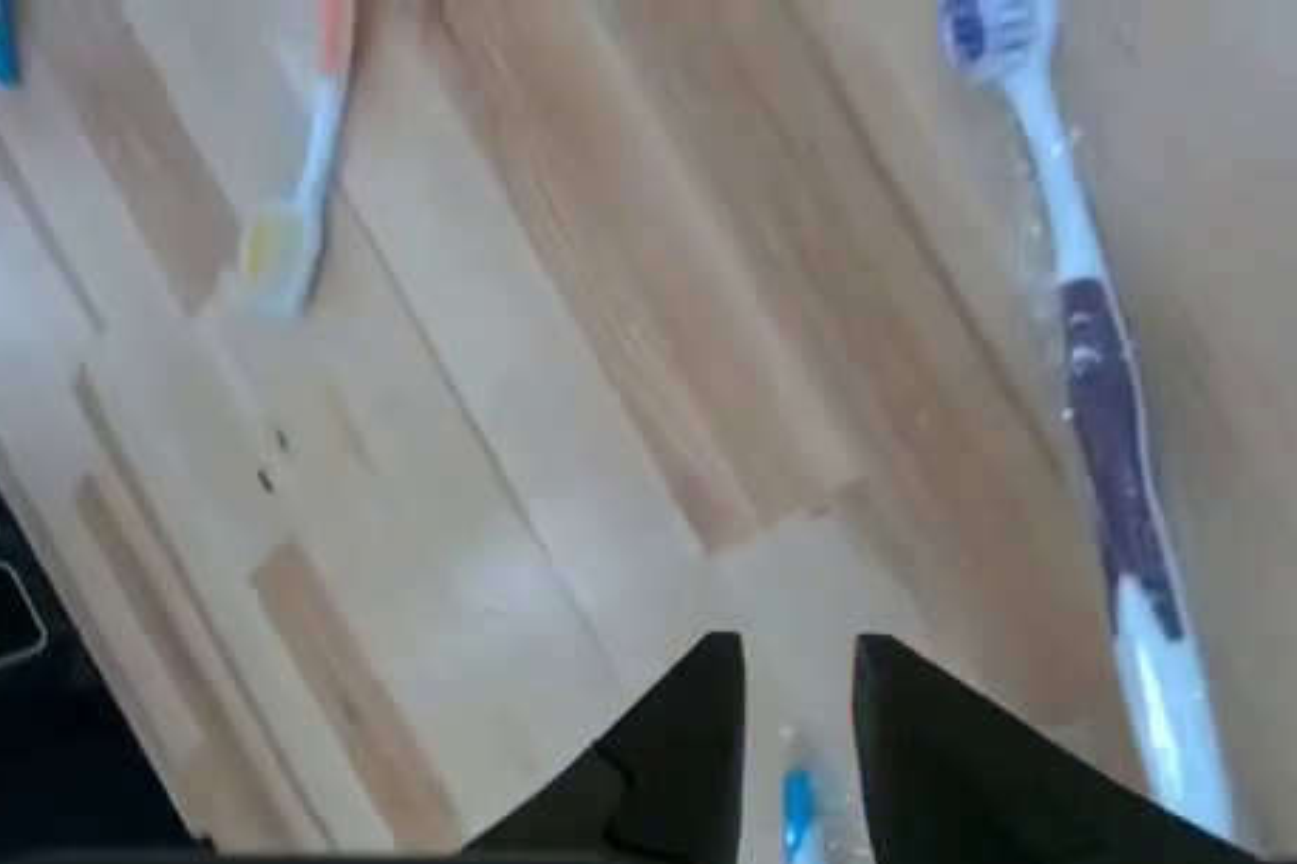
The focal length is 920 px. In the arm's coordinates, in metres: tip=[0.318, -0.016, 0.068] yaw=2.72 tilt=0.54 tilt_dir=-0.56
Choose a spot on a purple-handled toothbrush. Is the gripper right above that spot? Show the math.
Purple-handled toothbrush: at (1094, 398)
Spot straight below the gripper: (984, 507)
Offset right in the picture ≈ 0.018 m
Offset up in the picture ≈ 0.023 m
Picture right, in the arm's axes = (cos(yaw), sin(yaw)) = (cos(2.72), sin(2.72)) = (-0.912, 0.409)
Picture up, in the arm's axes = (-sin(yaw), cos(yaw)) = (-0.409, -0.912)
Move = offset right × picture right + offset up × picture up = 0.018 × (-0.912, 0.409) + 0.023 × (-0.409, -0.912) = (-0.026, -0.014) m
Goal = tip + move = (0.318, -0.016) + (-0.026, -0.014) = (0.292, -0.030) m
Distance to move = √((-0.026)² + (-0.014)²) = 0.030 m
Lined up (within 0.02 m)? 0.030 ≥ 0.02, so no
